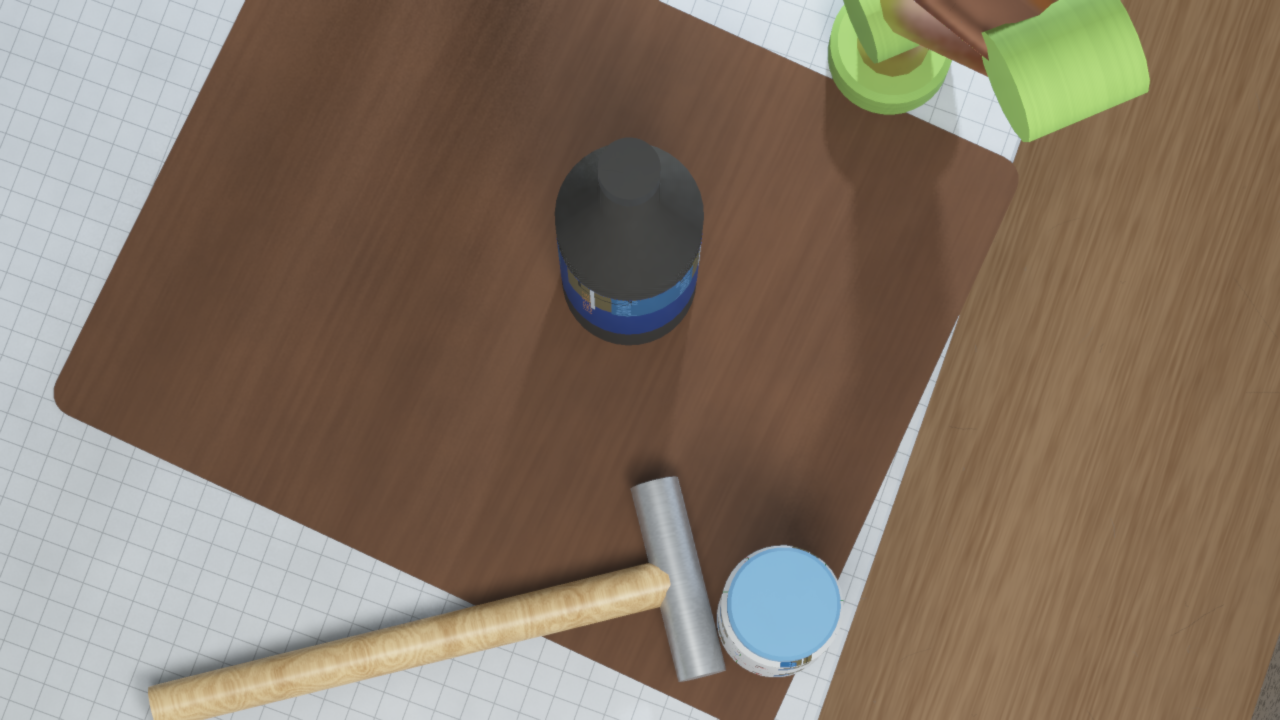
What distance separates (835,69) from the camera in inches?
72.72

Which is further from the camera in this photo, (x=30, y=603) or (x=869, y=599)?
(x=869, y=599)

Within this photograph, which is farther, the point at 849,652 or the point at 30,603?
the point at 849,652

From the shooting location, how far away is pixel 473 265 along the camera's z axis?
1857mm

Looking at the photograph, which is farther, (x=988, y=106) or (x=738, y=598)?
(x=988, y=106)

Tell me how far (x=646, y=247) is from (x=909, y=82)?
0.27 meters

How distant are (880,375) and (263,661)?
1.241 ft

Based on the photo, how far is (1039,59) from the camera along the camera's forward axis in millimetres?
1428

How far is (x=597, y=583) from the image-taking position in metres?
1.81

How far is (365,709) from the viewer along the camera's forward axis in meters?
1.82

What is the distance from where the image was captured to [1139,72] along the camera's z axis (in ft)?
4.71

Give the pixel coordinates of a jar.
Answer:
(779, 611)

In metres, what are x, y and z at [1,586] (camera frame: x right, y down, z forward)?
(-0.355, 0.126, 1.830)

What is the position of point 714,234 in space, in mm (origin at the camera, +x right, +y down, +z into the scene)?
(42, -71, 1860)

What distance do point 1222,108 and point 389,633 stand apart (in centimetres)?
95.8

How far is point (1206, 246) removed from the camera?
2473 millimetres

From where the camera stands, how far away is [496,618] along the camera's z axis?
1.80m

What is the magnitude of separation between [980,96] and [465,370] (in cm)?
33.2
